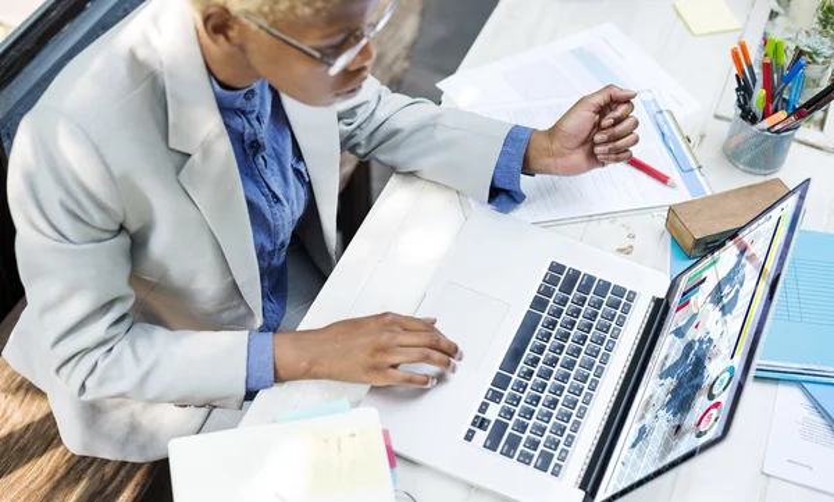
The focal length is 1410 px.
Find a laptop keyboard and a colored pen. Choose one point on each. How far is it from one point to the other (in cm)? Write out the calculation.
Laptop keyboard: at (551, 370), depth ~ 147.5 cm
Colored pen: at (767, 86), depth ~ 161.9 cm
Difference across the image ~ 40.9 cm
Depth difference = 161.9 - 147.5 = 14.4 cm
Straight-line distance = sqrt(difference across the image**2 + depth difference**2) = sqrt(40.9**2 + 14.4**2) = 43.4 cm
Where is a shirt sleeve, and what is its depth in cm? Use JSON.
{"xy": [509, 171], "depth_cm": 160.7}
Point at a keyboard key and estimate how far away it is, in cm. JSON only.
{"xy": [520, 342], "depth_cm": 149.4}
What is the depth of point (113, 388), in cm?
145.7
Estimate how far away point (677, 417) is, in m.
1.395
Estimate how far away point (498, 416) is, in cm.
143.8
